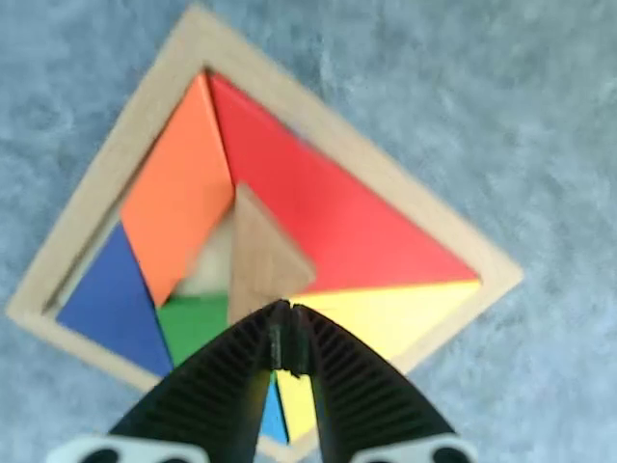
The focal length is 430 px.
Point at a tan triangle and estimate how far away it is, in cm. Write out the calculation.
Pixel: (271, 269)
Edge pixels: (232, 253), (306, 258)
Apparent size = sqrt((306 - 232)**2 + (258 - 253)**2) = 74 px
True size ~ 2.2 cm
Distance from the camera = focal length * true size / apparent size = 430 * 2.2 / 74 = 12.8 cm
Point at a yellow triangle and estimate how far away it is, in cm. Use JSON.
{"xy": [388, 317], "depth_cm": 14.1}
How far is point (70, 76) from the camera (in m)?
0.119
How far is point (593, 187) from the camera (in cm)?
13.0
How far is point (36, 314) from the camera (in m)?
0.145
